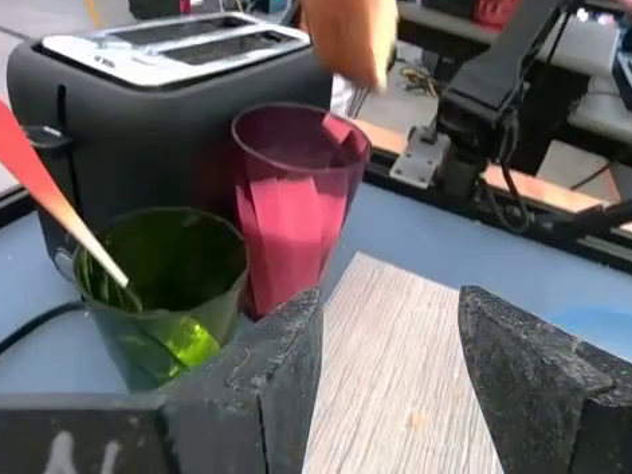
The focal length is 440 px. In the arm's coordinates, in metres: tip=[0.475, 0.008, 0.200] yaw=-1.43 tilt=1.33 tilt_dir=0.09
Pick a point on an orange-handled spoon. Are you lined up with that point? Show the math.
Orange-handled spoon: pixel (43, 179)
Spot straight below the gripper: below the picture
Offset right in the picture ≈ -0.154 m
Offset up in the picture ≈ 0.109 m
Picture right, in the arm's axes = (cos(yaw), sin(yaw)) = (cos(-1.43), sin(-1.43)) = (0.140, -0.990)
Picture up, in the arm's axes = (-sin(yaw), cos(yaw)) = (0.990, 0.140)
Move = offset right · picture right + offset up · picture up = -0.154 · (0.140, -0.990) + 0.109 · (0.990, 0.140) = (0.086, 0.168) m
Target = tip + move = (0.475, 0.008) + (0.086, 0.168) = (0.561, 0.176) m
Length of the move = √(0.086² + 0.168²) = 0.189 m
Lined up (within 0.02 m)? 0.189 ≥ 0.02, so no
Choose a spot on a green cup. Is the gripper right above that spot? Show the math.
Green cup: pixel (164, 281)
Spot straight below the gripper: below the picture
Offset right in the picture ≈ -0.111 m
Offset up in the picture ≈ 0.137 m
Picture right, in the arm's axes = (cos(yaw), sin(yaw)) = (cos(-1.43), sin(-1.43)) = (0.140, -0.990)
Picture up, in the arm's axes = (-sin(yaw), cos(yaw)) = (0.990, 0.140)
Move = offset right · picture right + offset up · picture up = -0.111 · (0.140, -0.990) + 0.137 · (0.990, 0.140) = (0.120, 0.129) m
Target = tip + move = (0.475, 0.008) + (0.120, 0.129) = (0.595, 0.137) m
Length of the move = √(0.120² + 0.129²) = 0.176 m
Lined up (within 0.02 m)? 0.176 ≥ 0.02, so no
